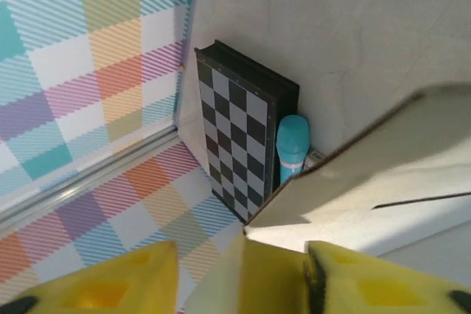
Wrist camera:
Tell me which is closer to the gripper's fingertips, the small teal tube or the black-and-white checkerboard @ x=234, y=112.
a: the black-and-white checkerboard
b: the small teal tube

b

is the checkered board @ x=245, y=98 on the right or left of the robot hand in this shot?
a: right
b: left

a

